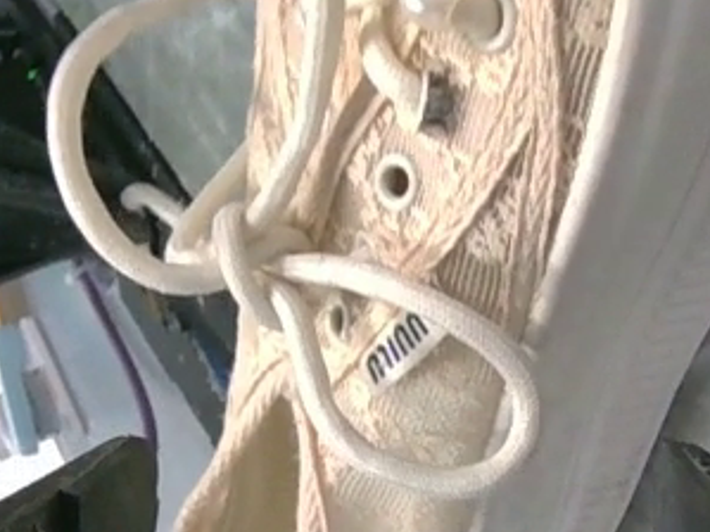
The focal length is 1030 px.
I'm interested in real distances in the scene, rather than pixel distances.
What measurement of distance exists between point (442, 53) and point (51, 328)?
2.302 feet

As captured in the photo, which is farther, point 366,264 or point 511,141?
point 366,264

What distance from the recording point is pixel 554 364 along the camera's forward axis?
15.9 centimetres

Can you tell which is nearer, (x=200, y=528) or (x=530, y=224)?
(x=530, y=224)

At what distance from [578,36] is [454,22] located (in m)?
0.018

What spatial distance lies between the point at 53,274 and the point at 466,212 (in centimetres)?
60.6

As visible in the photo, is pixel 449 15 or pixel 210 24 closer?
pixel 449 15

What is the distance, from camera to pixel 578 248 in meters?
0.140

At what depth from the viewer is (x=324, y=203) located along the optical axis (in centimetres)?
17.1

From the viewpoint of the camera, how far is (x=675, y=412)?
19.6cm

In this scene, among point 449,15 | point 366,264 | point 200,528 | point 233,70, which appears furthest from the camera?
point 233,70

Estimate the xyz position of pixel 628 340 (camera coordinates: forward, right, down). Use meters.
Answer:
(0.162, 0.044, 0.012)

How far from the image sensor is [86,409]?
77.7 cm

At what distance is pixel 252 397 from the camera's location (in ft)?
0.697

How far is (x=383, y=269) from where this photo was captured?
157mm

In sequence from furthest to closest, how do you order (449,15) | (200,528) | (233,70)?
1. (233,70)
2. (200,528)
3. (449,15)

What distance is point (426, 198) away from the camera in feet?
0.499

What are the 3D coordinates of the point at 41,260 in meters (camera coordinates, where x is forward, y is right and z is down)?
(0.289, -0.085, -0.001)

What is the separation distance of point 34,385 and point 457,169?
727 mm

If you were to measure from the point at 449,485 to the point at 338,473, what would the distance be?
0.021m

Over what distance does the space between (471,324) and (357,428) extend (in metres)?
0.036

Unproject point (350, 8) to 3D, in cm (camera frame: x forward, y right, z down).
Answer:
(15.7, 0.0, -3.8)

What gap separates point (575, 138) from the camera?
13.2 cm
